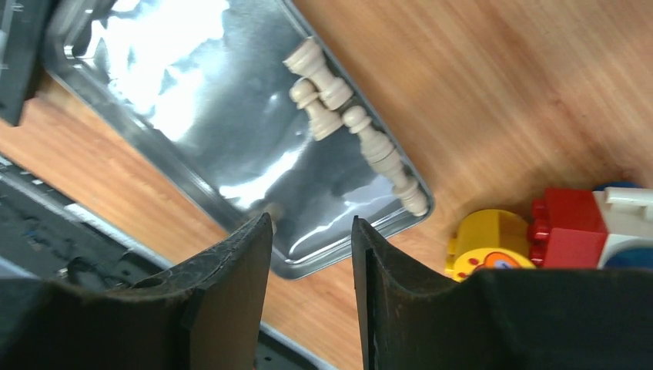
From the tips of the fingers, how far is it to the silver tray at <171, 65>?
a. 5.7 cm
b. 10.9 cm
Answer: b
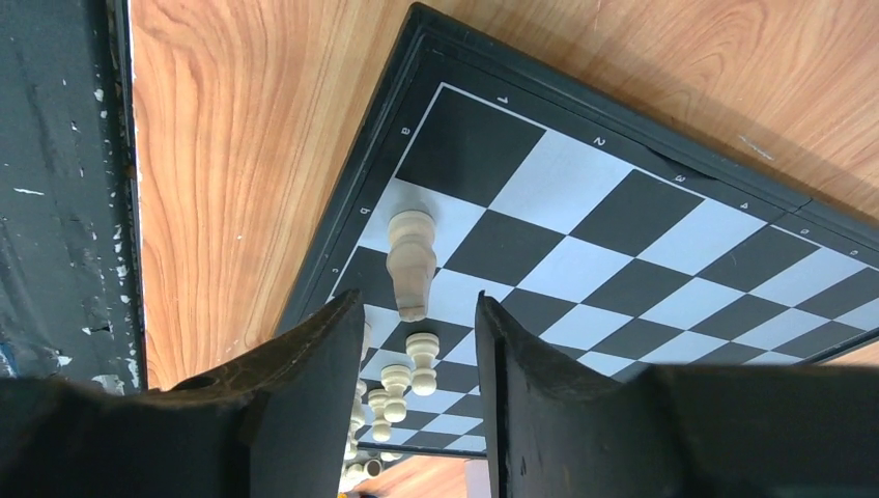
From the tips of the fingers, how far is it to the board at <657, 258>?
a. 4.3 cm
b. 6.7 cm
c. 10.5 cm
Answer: c
